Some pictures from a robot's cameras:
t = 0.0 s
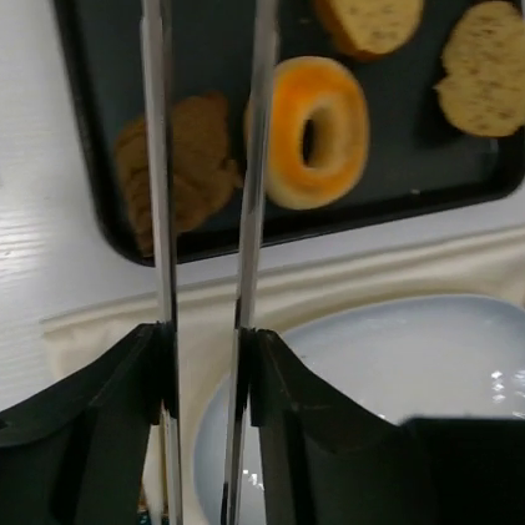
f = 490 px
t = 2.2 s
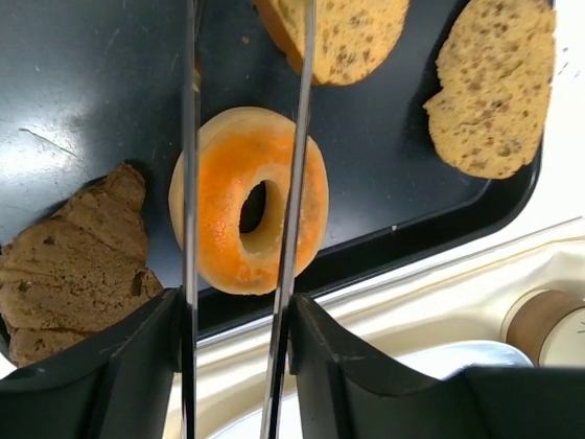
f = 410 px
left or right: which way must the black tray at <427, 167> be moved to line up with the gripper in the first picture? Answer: Left.
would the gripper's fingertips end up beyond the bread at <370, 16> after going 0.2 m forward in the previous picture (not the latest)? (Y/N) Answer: N.
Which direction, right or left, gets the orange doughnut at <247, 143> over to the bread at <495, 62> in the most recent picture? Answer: Right.
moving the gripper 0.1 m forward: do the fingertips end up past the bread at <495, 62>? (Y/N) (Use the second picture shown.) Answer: N.
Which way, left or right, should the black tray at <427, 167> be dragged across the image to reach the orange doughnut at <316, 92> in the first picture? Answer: Left.
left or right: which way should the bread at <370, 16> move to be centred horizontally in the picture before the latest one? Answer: Left.
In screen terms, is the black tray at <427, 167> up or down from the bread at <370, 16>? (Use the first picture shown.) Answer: Down.
